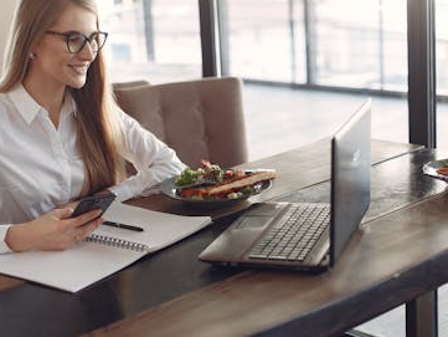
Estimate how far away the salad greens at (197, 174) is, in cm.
216.4
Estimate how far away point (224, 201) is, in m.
2.084
